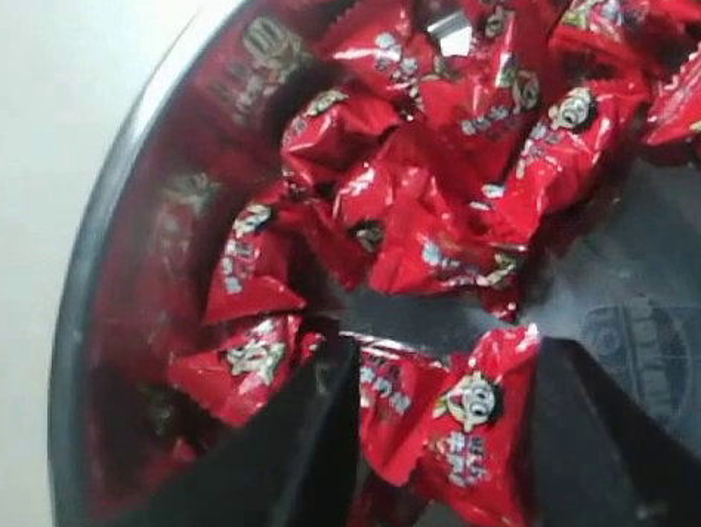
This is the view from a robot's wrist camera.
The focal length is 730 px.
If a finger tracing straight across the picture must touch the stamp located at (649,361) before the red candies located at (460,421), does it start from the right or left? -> Right.
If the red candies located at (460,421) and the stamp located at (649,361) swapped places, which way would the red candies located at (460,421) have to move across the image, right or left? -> Right.
